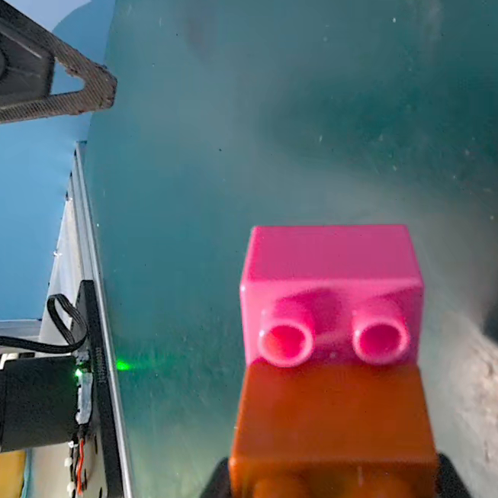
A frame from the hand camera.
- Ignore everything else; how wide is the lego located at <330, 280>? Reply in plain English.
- The true width of the lego located at <330, 280> is 3.2cm.
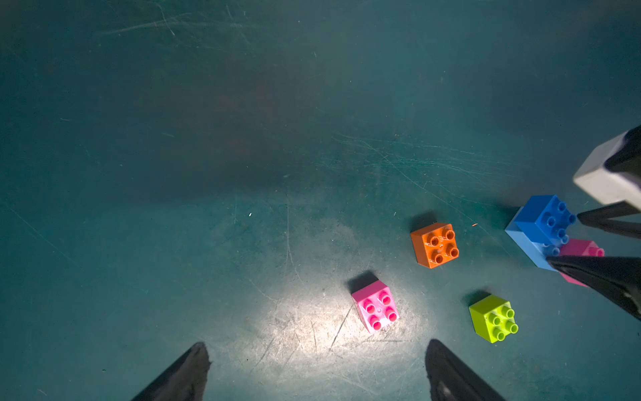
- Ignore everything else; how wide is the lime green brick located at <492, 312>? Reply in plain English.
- The true width of the lime green brick located at <492, 312> is 4.0cm.
